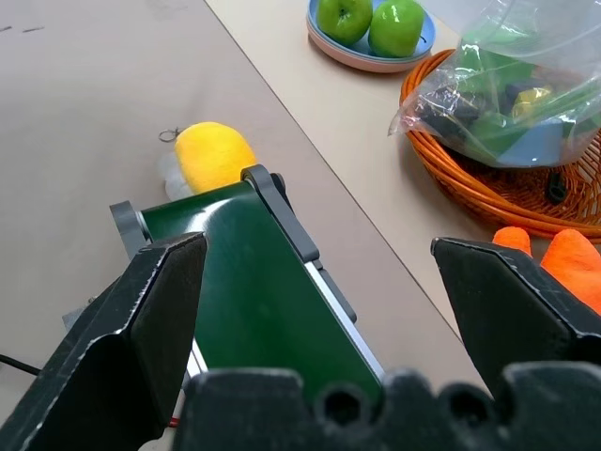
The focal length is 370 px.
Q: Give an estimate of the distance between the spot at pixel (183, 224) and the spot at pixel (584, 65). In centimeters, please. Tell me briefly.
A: Somewhere around 32.2 cm.
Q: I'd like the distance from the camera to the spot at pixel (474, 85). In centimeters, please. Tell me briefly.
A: Around 33.4 cm.
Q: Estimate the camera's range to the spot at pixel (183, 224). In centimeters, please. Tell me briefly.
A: About 23.3 cm from the camera.
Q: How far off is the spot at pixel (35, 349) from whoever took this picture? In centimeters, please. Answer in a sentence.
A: The camera is 24.1 cm from the spot at pixel (35, 349).
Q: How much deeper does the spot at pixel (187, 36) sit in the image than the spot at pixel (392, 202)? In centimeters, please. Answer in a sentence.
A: That's about 10.2 cm.
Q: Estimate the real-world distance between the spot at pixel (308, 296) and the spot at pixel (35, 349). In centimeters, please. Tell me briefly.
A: Just about 18.5 cm.
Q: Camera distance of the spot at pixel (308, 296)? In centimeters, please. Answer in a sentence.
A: That's 21.5 cm.
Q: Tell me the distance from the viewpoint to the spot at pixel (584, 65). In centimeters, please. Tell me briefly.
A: 28.3 cm from the camera.
